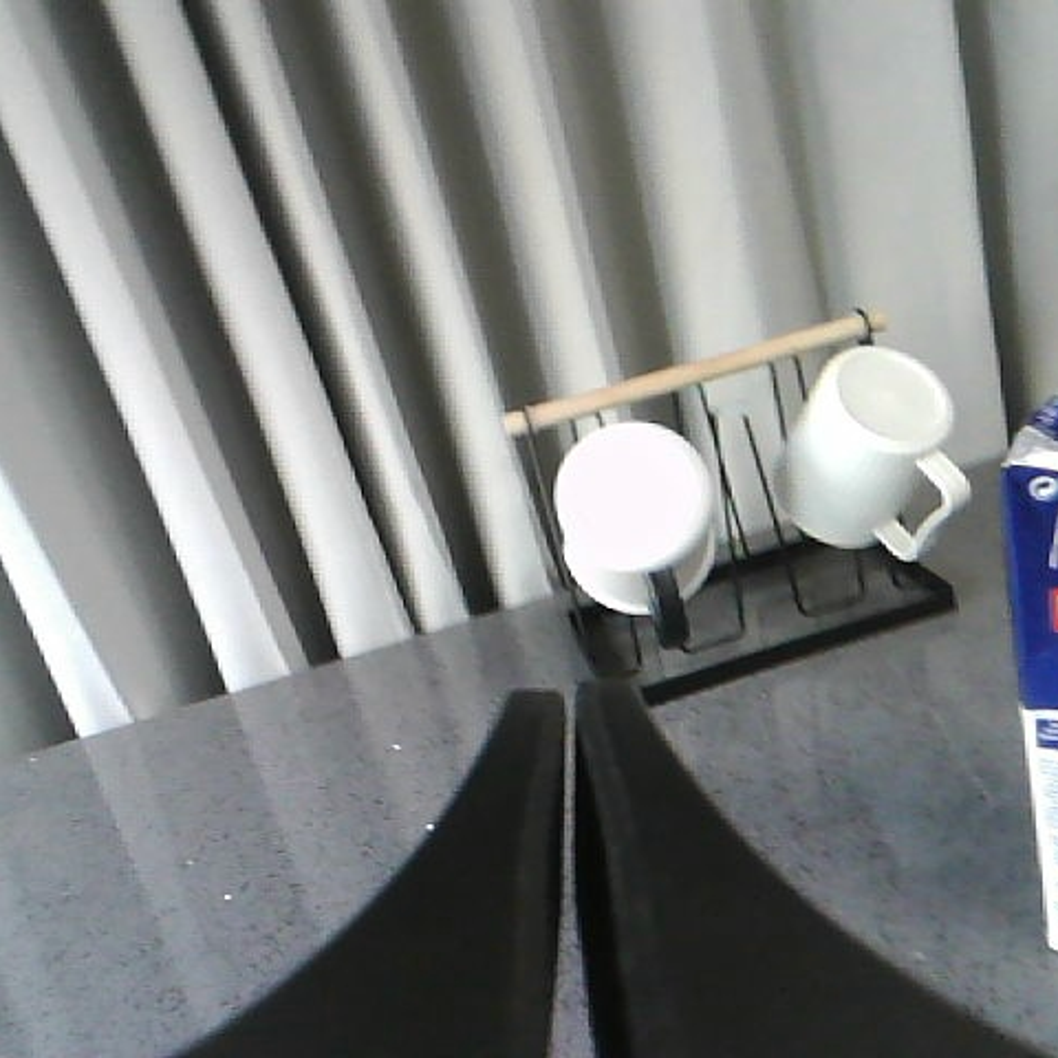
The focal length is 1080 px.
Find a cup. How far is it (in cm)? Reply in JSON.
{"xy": [871, 428], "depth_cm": 60.4}
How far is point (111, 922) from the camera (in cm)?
57.6
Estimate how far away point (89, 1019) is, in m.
0.509
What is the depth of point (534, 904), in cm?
7.5
